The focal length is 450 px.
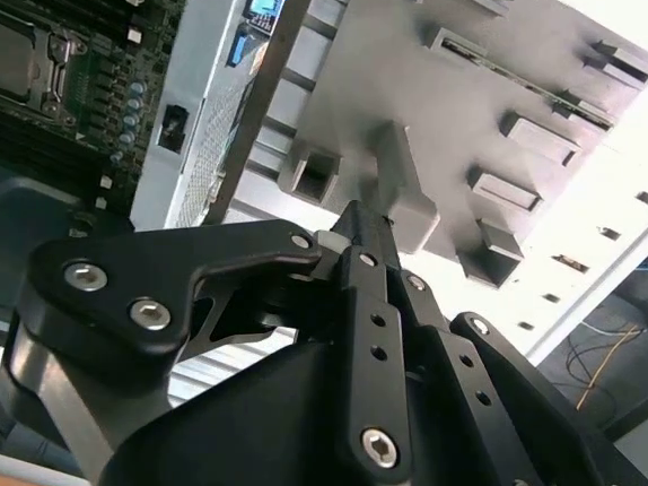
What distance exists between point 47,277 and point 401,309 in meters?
0.081

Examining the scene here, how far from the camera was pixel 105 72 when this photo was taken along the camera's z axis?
316 mm

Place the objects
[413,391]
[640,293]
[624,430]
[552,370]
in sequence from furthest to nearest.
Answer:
[624,430] → [552,370] → [640,293] → [413,391]

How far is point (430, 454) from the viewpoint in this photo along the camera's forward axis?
0.076m

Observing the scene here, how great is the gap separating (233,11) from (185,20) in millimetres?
18

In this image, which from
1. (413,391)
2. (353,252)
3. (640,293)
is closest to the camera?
(413,391)

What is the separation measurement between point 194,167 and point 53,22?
0.588 ft

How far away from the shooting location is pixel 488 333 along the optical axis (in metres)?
0.119

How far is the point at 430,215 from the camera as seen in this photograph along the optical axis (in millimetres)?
227

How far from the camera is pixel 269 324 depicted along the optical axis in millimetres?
114

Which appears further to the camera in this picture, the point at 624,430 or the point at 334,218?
the point at 624,430

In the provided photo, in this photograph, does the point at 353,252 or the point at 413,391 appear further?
the point at 353,252

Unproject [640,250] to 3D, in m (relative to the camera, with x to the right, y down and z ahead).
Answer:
(0.284, 0.007, 0.391)

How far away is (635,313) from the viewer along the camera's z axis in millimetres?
1363

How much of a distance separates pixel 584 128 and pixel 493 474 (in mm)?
336

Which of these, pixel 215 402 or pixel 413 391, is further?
pixel 413 391

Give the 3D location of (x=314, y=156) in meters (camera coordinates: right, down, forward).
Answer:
(-0.007, -0.066, 0.346)

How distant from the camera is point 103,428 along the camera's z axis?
66mm

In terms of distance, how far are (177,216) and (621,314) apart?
5.058ft

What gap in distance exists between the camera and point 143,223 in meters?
0.209

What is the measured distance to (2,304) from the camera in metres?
0.260

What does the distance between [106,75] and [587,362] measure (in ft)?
5.596

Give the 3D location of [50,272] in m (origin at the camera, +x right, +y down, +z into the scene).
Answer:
(-0.045, 0.005, 0.073)
